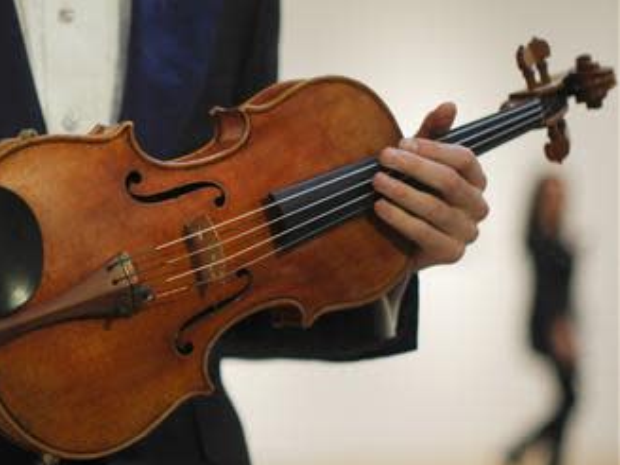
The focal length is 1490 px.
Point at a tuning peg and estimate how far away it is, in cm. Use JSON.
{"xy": [533, 61], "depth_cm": 167.1}
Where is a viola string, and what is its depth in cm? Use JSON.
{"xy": [290, 229], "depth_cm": 136.6}
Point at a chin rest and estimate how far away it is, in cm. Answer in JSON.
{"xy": [0, 248], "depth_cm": 116.9}
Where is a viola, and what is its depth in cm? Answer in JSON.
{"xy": [184, 244], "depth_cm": 129.3}
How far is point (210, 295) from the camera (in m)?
1.313
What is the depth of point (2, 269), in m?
1.166
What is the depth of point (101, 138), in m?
1.252
